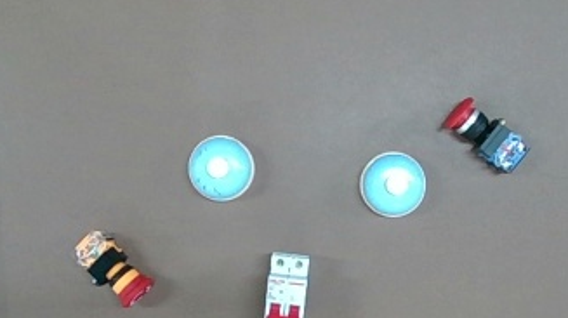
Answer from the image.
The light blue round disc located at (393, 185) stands 3.6 cm high.
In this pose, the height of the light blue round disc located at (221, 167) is 3.3 cm.
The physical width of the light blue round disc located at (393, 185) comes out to 6.1 cm.
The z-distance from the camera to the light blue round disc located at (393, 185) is 63.1 cm.
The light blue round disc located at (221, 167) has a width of 6.1 cm.
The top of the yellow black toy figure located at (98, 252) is 3.3 cm above the tabletop.
